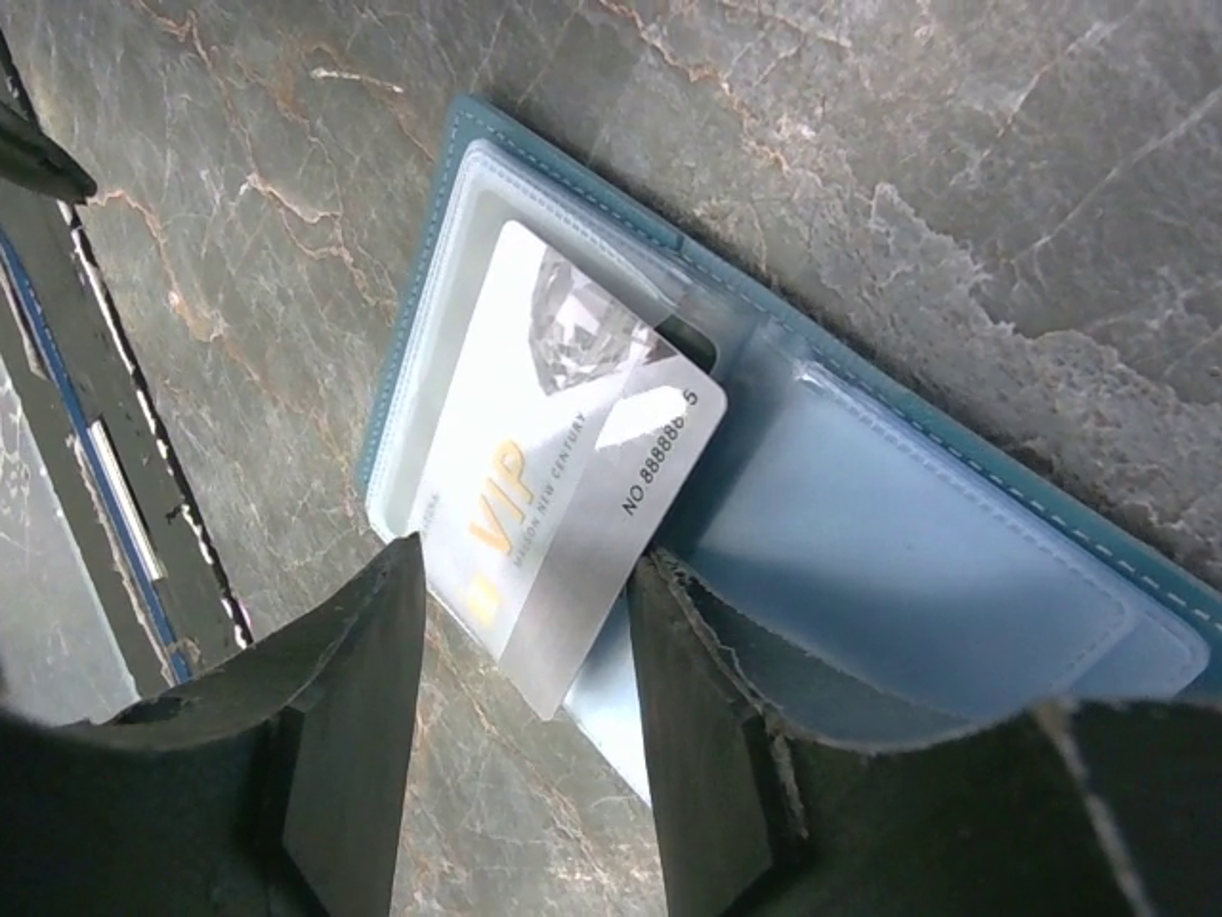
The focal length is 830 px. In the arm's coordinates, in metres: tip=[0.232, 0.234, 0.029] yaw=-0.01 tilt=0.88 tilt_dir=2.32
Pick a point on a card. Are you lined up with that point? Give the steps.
Card: at (581, 405)
Going straight down, the gripper lands at: (551, 542)
Offset right in the image ≈ 0.007 m
Offset up in the image ≈ 0.027 m
Image right, in the arm's axes = (cos(yaw), sin(yaw)) = (cos(-0.01), sin(-0.01)) = (1.000, -0.010)
Image up, in the arm's axes = (-sin(yaw), cos(yaw)) = (0.010, 1.000)
Move = offset right × image right + offset up × image up = 0.007 × (1.000, -0.010) + 0.027 × (0.010, 1.000) = (0.007, 0.027) m
New position = tip + move = (0.232, 0.234) + (0.007, 0.027) = (0.239, 0.261) m
Distance to move = √(0.007² + 0.027²) = 0.028 m
Lined up (within 0.02 m)? 0.028 ≥ 0.02, so no
